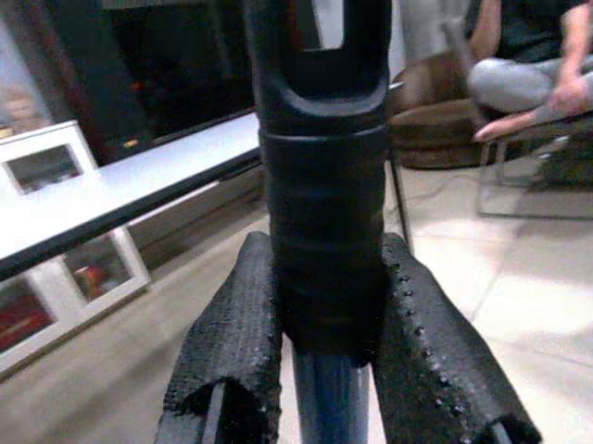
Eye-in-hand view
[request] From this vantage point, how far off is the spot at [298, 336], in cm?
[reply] Depth: 8.2 cm.
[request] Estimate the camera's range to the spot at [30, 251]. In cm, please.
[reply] 51.5 cm, roughly.
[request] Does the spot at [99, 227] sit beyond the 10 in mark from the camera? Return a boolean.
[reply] true
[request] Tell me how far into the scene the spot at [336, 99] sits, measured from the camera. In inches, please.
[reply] Approximately 2.5 in.
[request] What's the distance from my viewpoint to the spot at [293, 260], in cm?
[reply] Roughly 7.2 cm from the viewpoint.
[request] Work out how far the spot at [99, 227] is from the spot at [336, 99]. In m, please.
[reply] Somewhere around 0.596 m.
